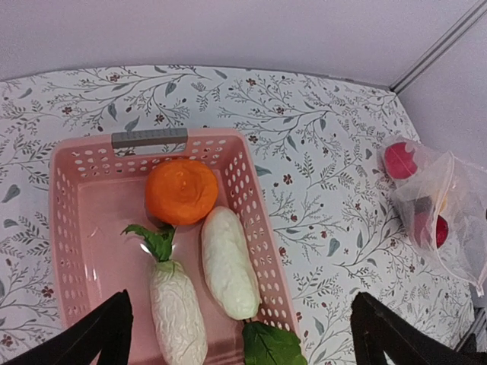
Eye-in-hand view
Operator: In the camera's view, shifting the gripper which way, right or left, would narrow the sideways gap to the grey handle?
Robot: Left.
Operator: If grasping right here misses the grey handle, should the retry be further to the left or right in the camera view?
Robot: Left.
